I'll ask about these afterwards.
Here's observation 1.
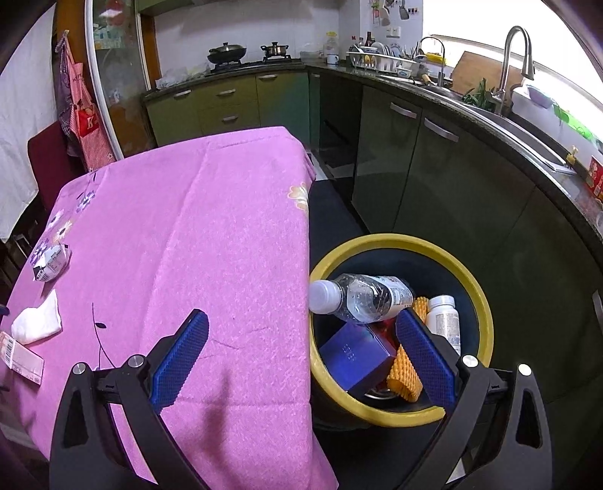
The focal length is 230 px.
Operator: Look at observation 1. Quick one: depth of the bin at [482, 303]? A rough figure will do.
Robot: 21 centimeters
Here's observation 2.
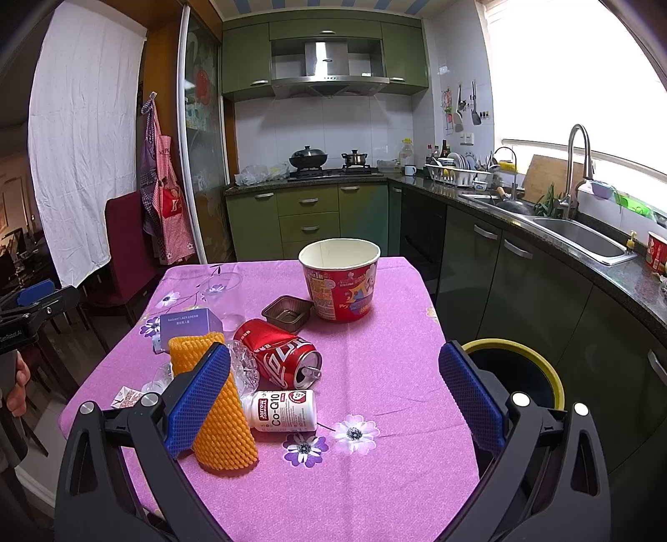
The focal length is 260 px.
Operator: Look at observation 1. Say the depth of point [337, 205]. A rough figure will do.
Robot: 136 centimeters
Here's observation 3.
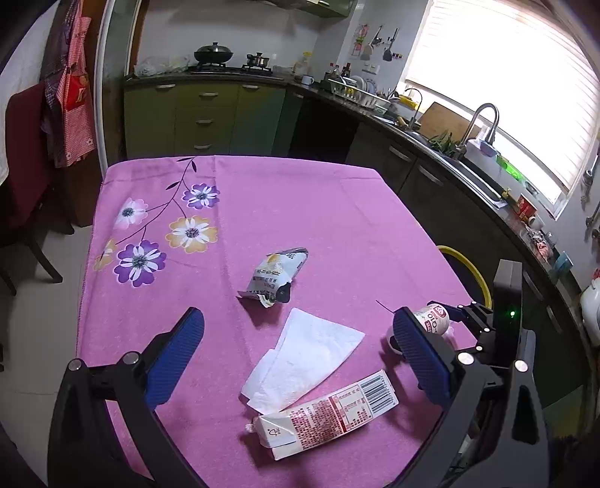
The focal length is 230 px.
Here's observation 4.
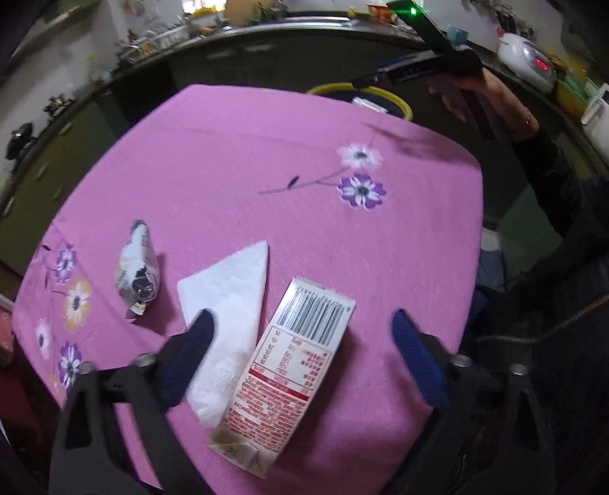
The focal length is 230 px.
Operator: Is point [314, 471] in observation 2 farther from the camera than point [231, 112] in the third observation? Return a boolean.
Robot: false
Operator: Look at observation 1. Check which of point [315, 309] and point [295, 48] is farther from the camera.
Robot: point [295, 48]
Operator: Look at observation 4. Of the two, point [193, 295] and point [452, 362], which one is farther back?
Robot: point [193, 295]
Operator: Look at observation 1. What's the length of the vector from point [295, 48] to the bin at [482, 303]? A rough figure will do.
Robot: 232 centimeters
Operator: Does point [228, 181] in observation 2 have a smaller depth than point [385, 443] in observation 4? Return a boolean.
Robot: false
